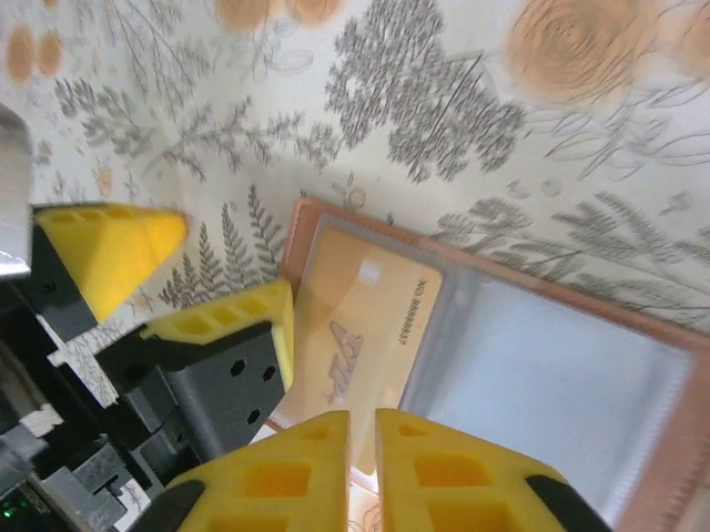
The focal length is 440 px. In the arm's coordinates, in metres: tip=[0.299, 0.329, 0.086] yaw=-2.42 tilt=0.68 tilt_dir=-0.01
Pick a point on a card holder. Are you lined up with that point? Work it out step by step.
Card holder: at (582, 382)
Going straight down, the gripper lands at: (464, 362)
Offset right in the image ≈ 0.038 m
Offset up in the image ≈ -0.003 m
Image right, in the arm's axes = (cos(yaw), sin(yaw)) = (cos(-2.42), sin(-2.42)) = (-0.751, -0.661)
Image up, in the arm's axes = (-sin(yaw), cos(yaw)) = (0.661, -0.751)
Move = offset right × image right + offset up × image up = 0.038 × (-0.751, -0.661) + (-0.003) × (0.661, -0.751) = (-0.031, -0.023) m
New position = tip + move = (0.299, 0.329) + (-0.031, -0.023) = (0.268, 0.306) m
Distance to move = √((-0.031)² + (-0.023)²) = 0.039 m
Lined up (within 0.02 m)? 0.039 ≥ 0.02, so no
